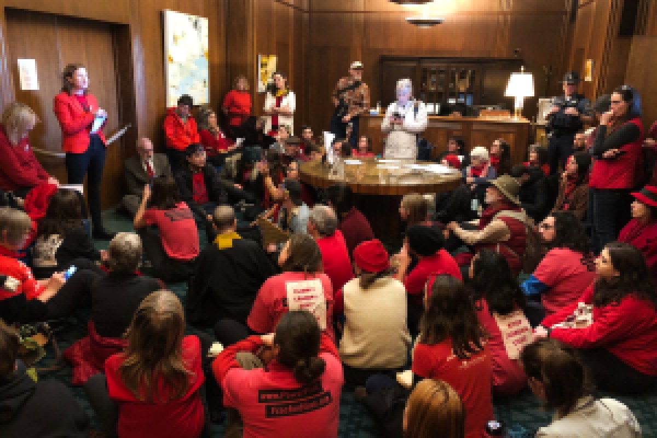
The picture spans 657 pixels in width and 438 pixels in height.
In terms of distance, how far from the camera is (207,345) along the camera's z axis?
2414 mm

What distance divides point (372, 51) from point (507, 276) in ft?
24.2

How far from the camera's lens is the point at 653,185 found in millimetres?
3752

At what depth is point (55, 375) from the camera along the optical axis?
2.68m

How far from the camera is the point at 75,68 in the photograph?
4.30m

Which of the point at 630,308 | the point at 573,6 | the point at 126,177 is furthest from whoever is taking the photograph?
the point at 573,6

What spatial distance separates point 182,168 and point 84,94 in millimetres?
1083

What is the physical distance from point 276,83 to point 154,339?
19.6ft

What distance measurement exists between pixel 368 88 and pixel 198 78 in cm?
242

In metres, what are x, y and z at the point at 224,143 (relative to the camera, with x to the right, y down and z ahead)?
(-1.33, -0.96, 6.53)

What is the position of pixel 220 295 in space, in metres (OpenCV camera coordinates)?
(-0.63, 0.45, 2.98)

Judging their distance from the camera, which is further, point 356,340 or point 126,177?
point 126,177

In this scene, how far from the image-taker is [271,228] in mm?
3686

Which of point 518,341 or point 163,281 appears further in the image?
point 163,281

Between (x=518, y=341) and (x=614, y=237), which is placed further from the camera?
(x=614, y=237)

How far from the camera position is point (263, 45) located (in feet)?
25.8

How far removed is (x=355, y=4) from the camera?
9008 millimetres

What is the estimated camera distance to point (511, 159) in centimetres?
724

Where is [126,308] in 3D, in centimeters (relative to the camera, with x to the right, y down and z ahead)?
(-95, 42, 240)

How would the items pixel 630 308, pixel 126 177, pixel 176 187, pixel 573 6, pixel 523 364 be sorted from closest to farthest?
pixel 523 364 < pixel 630 308 < pixel 176 187 < pixel 126 177 < pixel 573 6

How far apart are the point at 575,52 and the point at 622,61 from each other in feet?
5.89

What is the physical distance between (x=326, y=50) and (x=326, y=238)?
7.04 metres

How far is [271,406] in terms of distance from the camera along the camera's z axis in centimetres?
165
